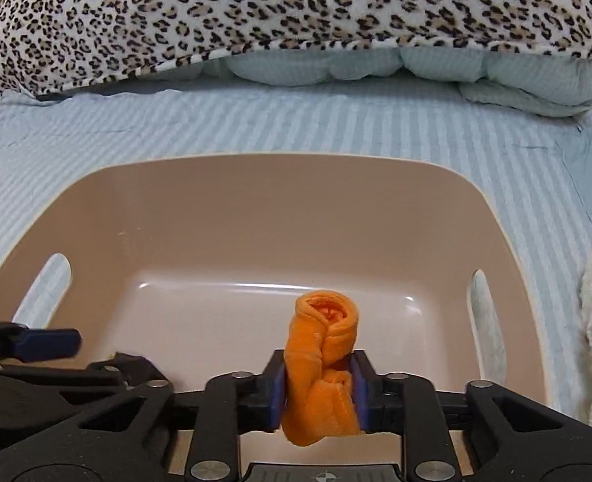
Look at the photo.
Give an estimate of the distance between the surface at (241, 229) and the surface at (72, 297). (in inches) 5.8 in
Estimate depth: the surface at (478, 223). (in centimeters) 20.5 cm
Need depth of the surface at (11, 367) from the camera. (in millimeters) 112 mm
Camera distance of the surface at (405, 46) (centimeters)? 49.6 cm
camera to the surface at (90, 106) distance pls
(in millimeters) 604 mm
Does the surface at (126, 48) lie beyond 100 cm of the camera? No
